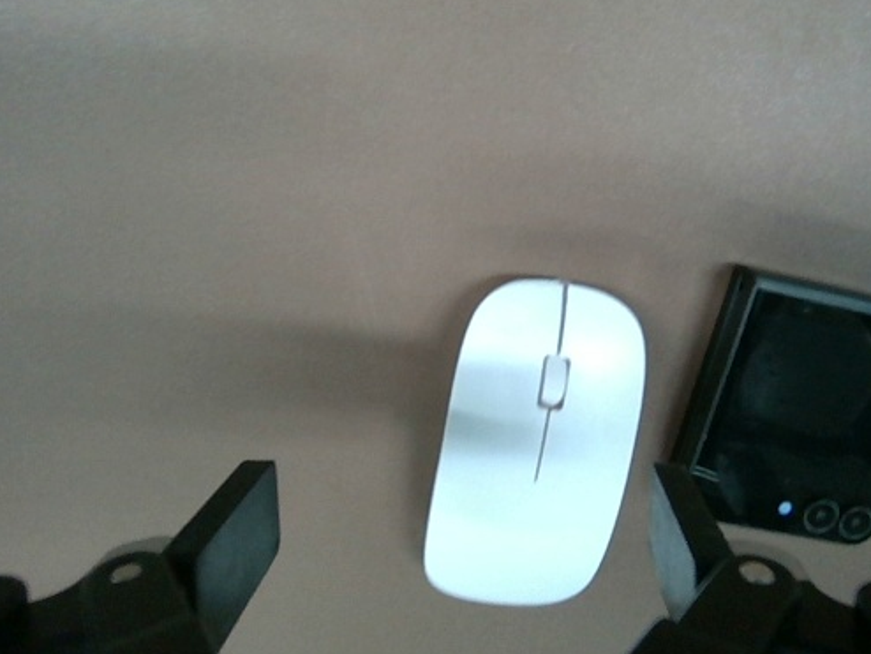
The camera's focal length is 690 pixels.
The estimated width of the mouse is 5.6 cm.
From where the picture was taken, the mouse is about 19.7 cm away.
